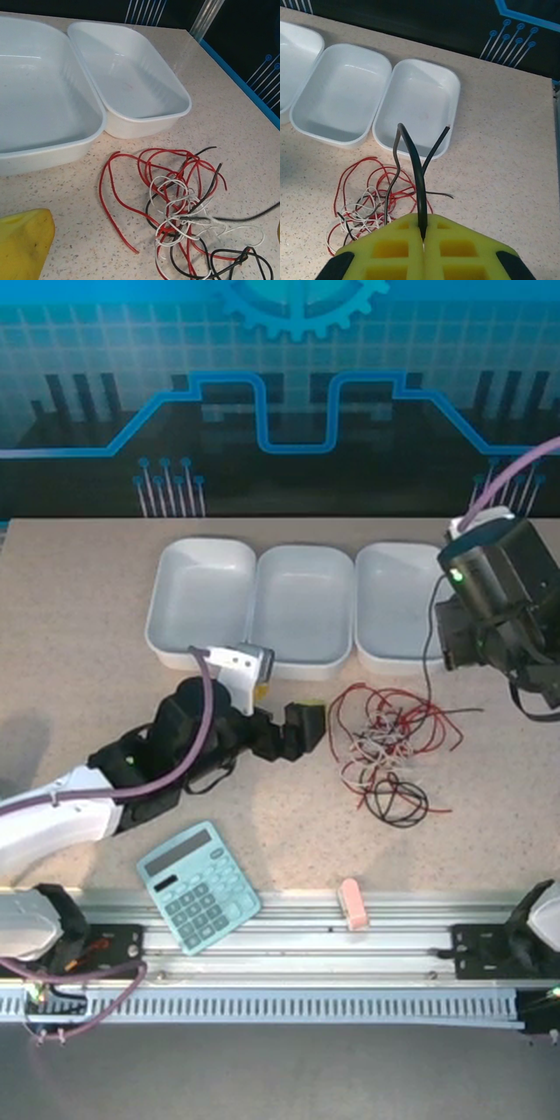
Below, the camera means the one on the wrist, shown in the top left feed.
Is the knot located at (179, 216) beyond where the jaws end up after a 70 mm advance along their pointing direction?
Yes.
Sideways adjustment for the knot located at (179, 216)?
Right: 20 mm.
